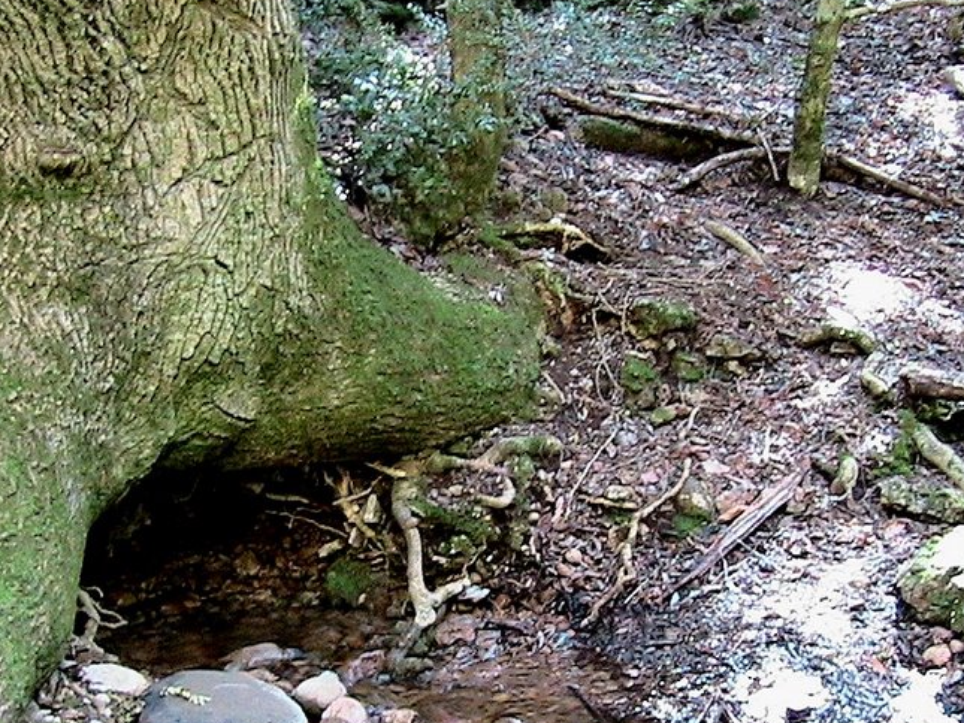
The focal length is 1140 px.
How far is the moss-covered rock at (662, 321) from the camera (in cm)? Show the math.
Opposite edges: (625, 318), (699, 318)
Physical size: about 37.3 cm
Size in the image = 699 - 625 = 74 px
Distance = focal length * physical size / size in the image = 1140 * 37.3 / 74 = 574.6 cm
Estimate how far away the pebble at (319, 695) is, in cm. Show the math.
Opposite edges: (299, 703), (338, 675)
Physical size: about 17.9 cm
Size in the image = sqrt((338 - 299)^2 + (703 - 675)^2) = 48 px
Distance = focal length * physical size / size in the image = 1140 * 17.9 / 48 = 425.1 cm
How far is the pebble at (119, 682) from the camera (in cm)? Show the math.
Opposite edges: (80, 673), (150, 684)
Physical size: about 24.9 cm
Size in the image = sqrt((150 - 80)^2 + (684 - 673)^2) = 71 px
Distance = focal length * physical size / size in the image = 1140 * 24.9 / 71 = 399.8 cm
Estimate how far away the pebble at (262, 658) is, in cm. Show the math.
Opposite edges: (223, 661), (301, 652)
Physical size: about 31.7 cm
Size in the image = sqrt((301 - 223)^2 + (661 - 652)^2) = 79 px
Distance = focal length * physical size / size in the image = 1140 * 31.7 / 79 = 457.4 cm
